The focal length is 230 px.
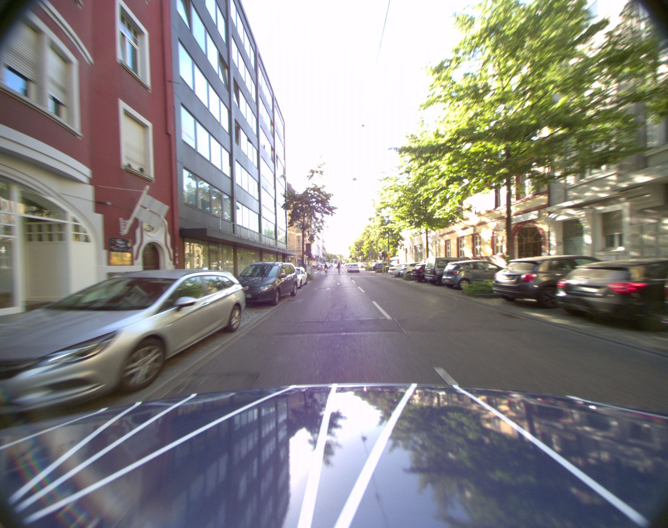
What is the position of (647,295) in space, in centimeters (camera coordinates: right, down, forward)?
(625, 58, 470)

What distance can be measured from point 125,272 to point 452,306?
38.8ft

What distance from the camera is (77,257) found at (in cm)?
666

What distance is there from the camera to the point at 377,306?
912 cm

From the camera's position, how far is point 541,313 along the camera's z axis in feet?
23.8

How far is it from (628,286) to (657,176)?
24.0 ft

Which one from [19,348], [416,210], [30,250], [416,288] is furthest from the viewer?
[416,210]

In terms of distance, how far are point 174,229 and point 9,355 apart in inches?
374

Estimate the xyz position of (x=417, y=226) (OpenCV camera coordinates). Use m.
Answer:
(5.92, -2.88, 16.81)

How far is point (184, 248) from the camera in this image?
453 inches

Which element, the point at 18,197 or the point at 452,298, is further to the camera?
the point at 452,298

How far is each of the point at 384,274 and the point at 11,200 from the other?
29.3 metres

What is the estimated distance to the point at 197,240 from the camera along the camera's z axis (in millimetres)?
12085

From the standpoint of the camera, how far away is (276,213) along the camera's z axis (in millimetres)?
28962

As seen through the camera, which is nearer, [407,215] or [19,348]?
[19,348]

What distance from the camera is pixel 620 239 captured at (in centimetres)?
1058

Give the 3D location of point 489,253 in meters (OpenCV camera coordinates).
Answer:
(12.62, -1.04, 19.22)

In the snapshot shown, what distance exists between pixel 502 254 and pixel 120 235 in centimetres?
2248

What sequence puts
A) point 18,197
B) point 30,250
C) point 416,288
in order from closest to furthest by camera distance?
point 18,197 → point 30,250 → point 416,288

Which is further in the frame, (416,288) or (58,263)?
(416,288)

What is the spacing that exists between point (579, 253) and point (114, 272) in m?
20.7

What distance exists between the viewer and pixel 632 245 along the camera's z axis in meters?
9.81

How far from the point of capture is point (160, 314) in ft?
11.5
